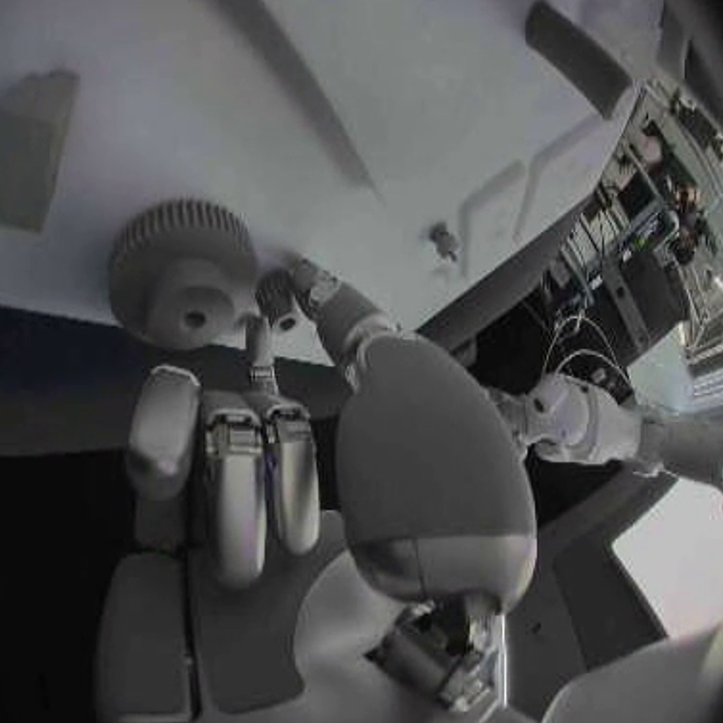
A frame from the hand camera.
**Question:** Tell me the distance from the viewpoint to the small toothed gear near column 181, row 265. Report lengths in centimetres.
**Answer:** 6.8 centimetres

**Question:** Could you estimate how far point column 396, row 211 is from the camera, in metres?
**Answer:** 0.128 metres

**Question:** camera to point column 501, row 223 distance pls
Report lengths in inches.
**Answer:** 7.2 inches

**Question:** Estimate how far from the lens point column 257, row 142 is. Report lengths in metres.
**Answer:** 0.066 metres

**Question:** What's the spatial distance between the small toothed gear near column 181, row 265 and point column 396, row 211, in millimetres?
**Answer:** 104 millimetres

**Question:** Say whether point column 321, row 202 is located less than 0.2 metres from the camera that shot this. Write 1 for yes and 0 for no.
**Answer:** 1

